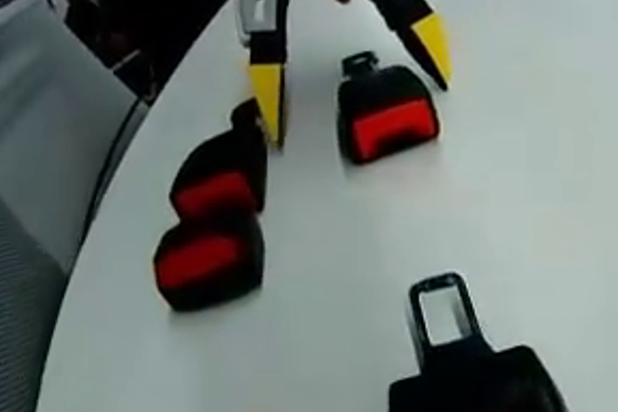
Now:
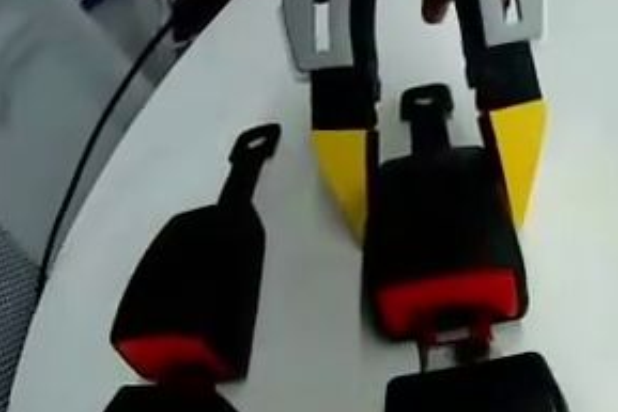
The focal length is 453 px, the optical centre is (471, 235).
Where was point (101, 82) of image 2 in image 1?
[108, 102]
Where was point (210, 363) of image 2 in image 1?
[241, 198]
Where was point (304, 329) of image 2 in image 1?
[299, 184]
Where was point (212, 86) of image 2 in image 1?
[201, 93]
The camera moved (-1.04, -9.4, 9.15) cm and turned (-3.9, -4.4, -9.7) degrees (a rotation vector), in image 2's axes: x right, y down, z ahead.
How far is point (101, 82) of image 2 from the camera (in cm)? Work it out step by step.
In image 1: (108, 102)
Lens distortion: too large to triangulate
Estimated depth ≈ 27.1 cm
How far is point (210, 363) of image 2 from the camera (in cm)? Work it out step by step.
In image 1: (241, 198)
Lens distortion: too large to triangulate
Estimated depth ≈ 12.7 cm
